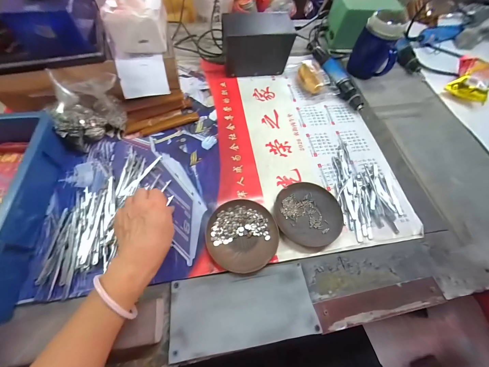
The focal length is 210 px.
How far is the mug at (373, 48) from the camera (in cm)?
52.1
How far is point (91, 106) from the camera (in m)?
0.352
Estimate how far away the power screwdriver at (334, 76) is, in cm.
52.9
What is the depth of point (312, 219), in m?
0.364
